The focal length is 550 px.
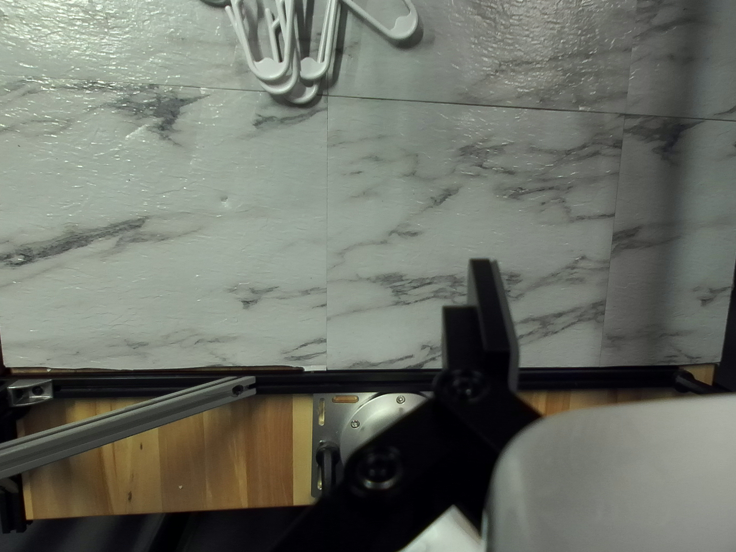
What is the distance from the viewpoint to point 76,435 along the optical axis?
1.504ft

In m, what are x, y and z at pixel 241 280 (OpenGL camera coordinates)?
(-0.127, -0.005, -0.576)

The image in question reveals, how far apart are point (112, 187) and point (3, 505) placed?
1.135 ft

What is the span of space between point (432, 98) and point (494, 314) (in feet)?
1.573

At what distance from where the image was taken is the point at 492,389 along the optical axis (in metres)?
0.100

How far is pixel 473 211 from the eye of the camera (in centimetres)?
57.9

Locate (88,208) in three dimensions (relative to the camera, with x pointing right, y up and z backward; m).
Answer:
(-0.263, 0.063, -0.554)

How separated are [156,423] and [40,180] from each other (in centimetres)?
25.0

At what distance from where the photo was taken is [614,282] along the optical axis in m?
0.605

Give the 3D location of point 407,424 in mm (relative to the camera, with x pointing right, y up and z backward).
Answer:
(7, -27, -101)

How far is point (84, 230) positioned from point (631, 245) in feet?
1.850

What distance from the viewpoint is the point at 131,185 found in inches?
21.75

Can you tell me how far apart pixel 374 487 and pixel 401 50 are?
0.523 metres

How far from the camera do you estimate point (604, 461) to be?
6.7 centimetres

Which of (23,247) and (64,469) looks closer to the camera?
(23,247)

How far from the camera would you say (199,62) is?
0.536 m

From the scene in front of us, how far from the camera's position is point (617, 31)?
55.5 centimetres

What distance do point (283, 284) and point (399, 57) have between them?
25.4cm

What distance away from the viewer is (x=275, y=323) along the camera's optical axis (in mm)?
587

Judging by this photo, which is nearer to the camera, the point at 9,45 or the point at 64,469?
the point at 9,45
